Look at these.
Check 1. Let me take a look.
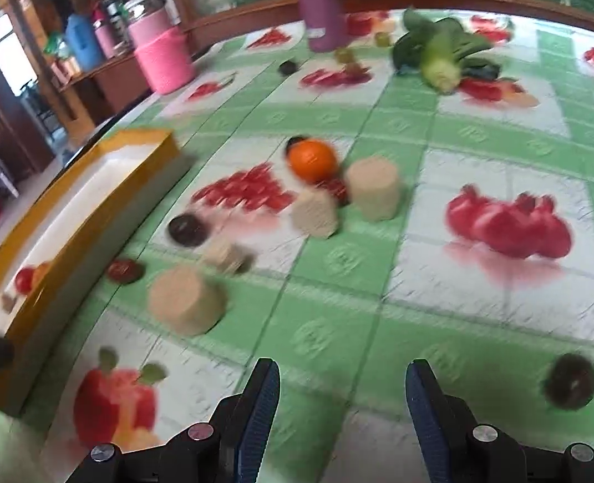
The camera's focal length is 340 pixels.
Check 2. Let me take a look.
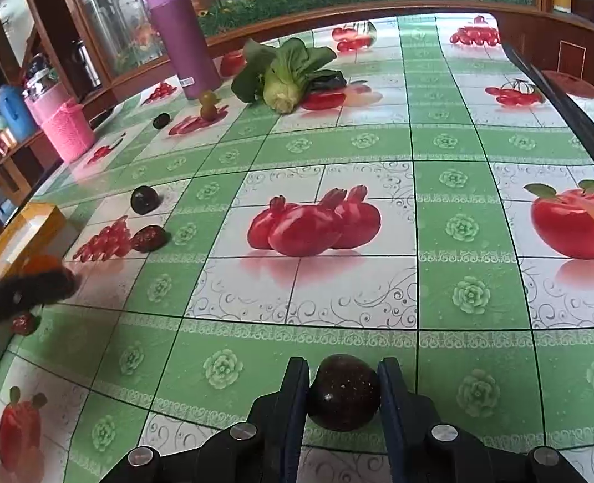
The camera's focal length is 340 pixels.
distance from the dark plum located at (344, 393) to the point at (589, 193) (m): 0.220
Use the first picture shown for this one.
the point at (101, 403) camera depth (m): 0.175
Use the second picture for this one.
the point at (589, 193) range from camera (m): 0.173
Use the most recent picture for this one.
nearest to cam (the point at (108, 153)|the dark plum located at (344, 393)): dark plum located at (344, 393)
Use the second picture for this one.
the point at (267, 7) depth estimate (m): 1.060
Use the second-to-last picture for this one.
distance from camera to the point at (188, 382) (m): 0.173
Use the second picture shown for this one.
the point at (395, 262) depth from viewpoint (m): 0.180
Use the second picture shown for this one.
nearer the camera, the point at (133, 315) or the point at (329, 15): point at (133, 315)
